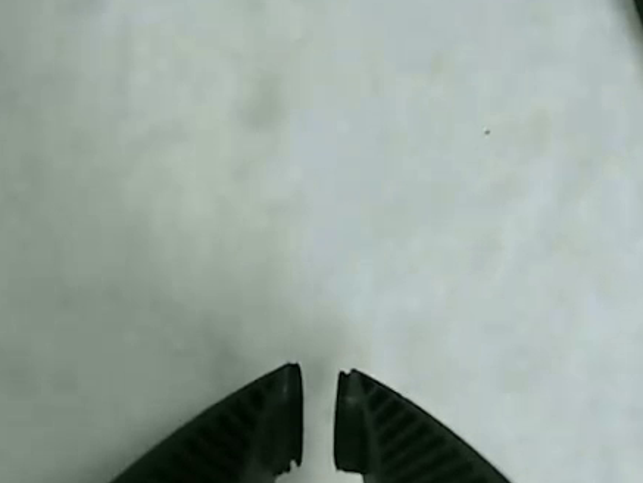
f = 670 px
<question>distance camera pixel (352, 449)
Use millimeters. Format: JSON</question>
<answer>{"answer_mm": 115}</answer>
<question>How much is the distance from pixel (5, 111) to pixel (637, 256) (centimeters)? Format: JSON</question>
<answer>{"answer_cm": 14}</answer>
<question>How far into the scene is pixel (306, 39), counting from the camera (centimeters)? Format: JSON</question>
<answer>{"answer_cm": 15}</answer>
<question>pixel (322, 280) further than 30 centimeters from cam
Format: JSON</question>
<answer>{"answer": false}</answer>
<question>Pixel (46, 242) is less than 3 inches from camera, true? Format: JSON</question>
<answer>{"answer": false}</answer>
